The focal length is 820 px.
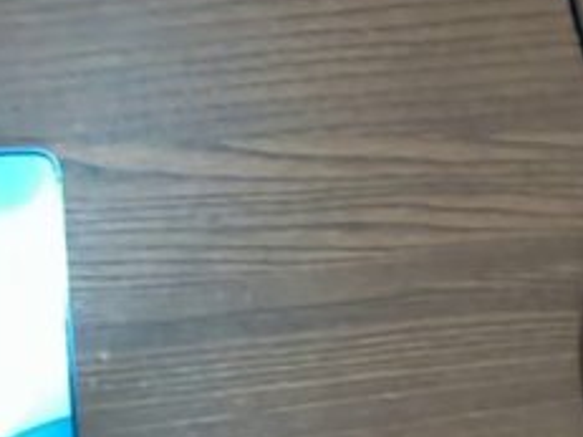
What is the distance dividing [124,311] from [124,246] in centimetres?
2.6

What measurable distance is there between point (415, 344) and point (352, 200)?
0.236 ft

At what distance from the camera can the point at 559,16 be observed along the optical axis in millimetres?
439

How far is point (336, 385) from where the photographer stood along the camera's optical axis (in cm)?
36.2

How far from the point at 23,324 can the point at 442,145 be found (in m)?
0.21

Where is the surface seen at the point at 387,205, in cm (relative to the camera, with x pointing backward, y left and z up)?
(-38.3, -4.4, 0.6)

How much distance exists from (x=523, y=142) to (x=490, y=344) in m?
0.10

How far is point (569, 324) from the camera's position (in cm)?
41.8

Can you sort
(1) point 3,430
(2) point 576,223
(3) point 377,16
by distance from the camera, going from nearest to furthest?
(1) point 3,430 → (3) point 377,16 → (2) point 576,223

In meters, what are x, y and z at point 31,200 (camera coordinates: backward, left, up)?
(-0.310, 0.099, 0.007)

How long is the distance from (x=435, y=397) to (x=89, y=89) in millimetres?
206

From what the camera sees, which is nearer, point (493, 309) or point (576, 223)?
point (493, 309)

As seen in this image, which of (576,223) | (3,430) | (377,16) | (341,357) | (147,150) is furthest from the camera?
(576,223)

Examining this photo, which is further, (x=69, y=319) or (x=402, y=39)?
(x=402, y=39)

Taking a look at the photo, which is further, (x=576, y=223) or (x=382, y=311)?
(x=576, y=223)

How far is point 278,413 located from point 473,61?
7.78 inches

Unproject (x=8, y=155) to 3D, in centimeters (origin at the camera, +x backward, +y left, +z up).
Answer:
(-30.7, 10.7, 2.4)

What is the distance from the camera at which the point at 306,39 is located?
375 millimetres

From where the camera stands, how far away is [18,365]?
302 mm

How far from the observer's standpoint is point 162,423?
1.081 ft

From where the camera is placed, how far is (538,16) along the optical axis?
0.43 metres

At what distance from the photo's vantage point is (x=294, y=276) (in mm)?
360

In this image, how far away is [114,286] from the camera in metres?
0.33
